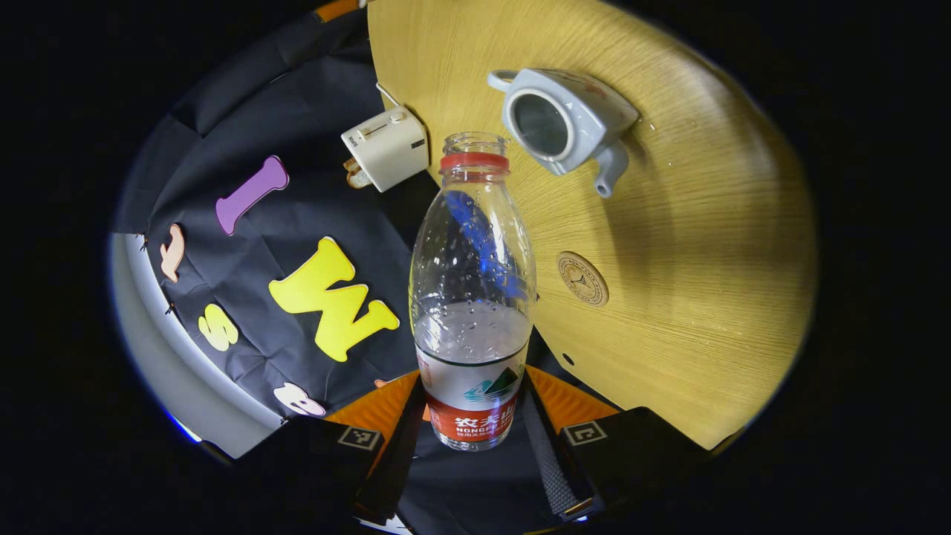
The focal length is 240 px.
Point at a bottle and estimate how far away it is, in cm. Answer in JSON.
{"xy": [473, 258], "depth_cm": 8.5}
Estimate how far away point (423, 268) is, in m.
0.090
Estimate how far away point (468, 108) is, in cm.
22.9
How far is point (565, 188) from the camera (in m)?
0.216
